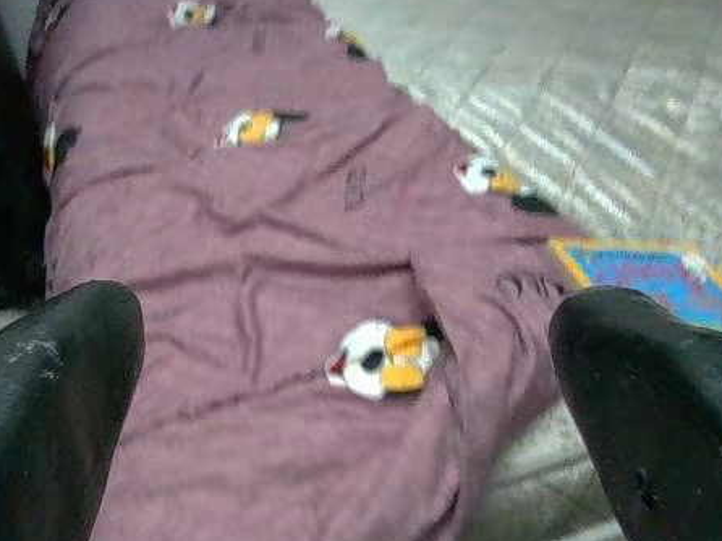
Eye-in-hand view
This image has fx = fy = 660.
### Given the spot at pixel (403, 55) and the spot at pixel (96, 433), return the one closer to the camera.
That's the spot at pixel (96, 433).

### Camera-to-spot at pixel (175, 73) range? (in m)
I'd say 1.007 metres.

### Quick one: depth of the spot at pixel (118, 391)? (in m)
That's 0.092 metres.

